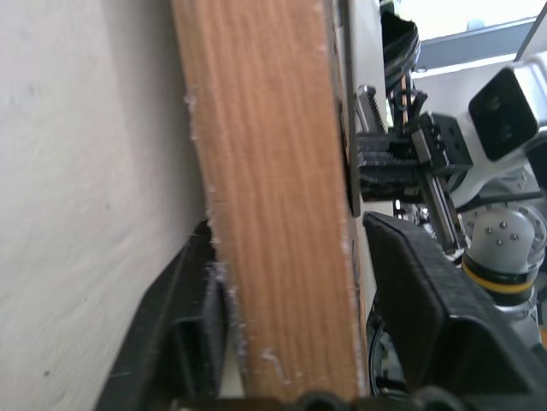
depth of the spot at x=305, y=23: 63 millimetres
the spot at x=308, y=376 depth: 70 millimetres
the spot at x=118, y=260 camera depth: 76 millimetres
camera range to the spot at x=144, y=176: 83 millimetres
